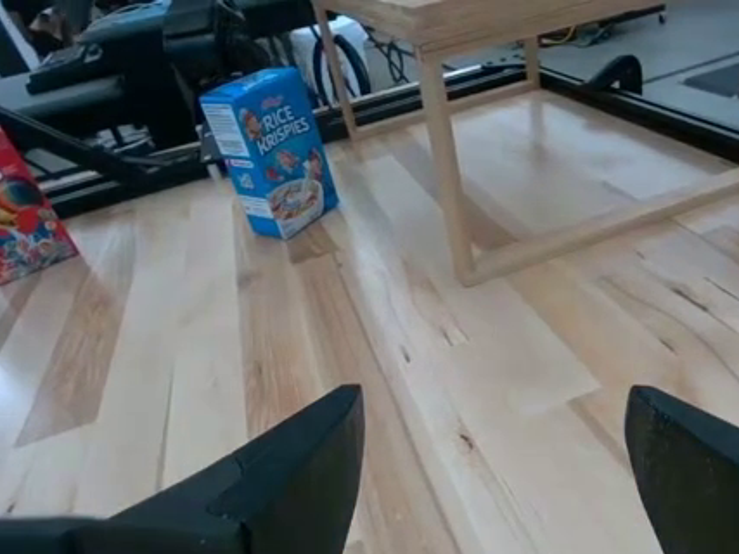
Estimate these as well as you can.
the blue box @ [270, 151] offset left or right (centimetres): left by 15.2
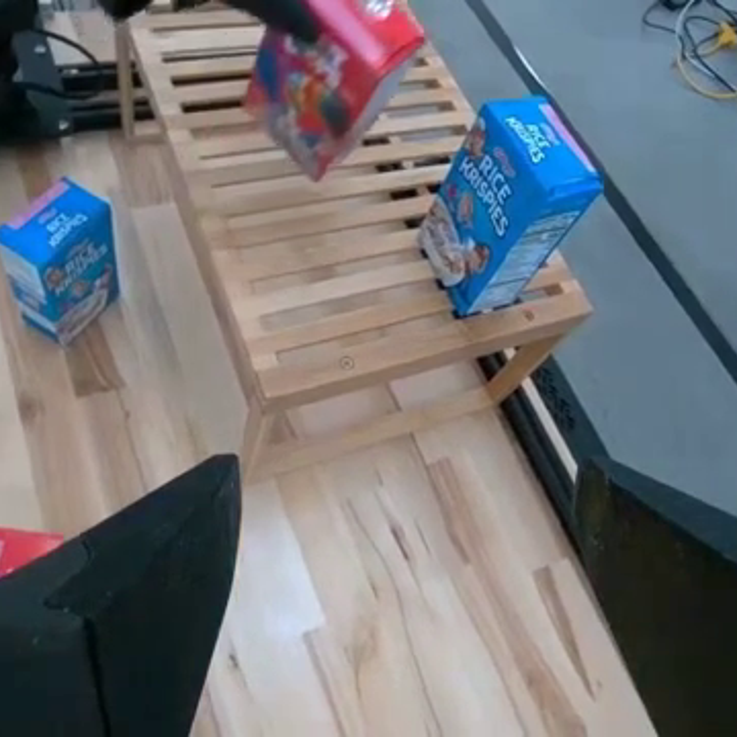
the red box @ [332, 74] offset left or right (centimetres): left by 2.0
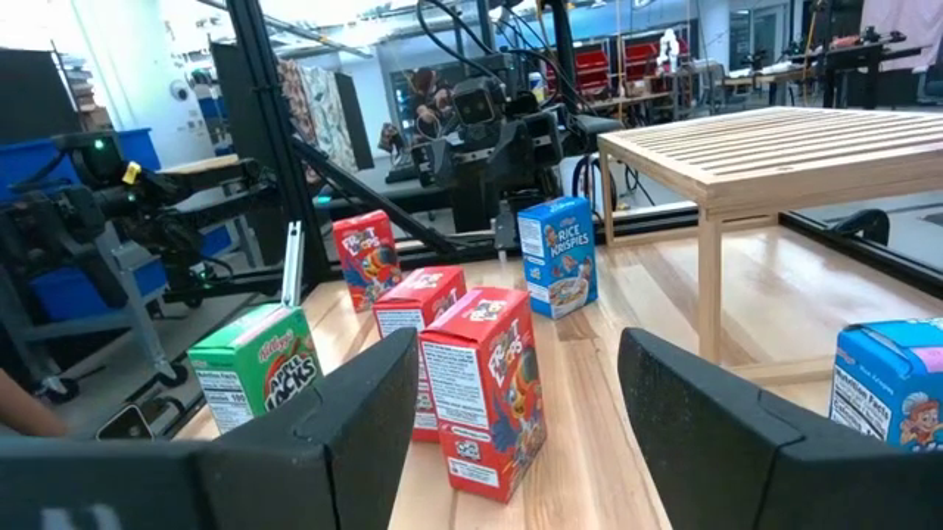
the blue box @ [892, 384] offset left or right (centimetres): right by 16.3
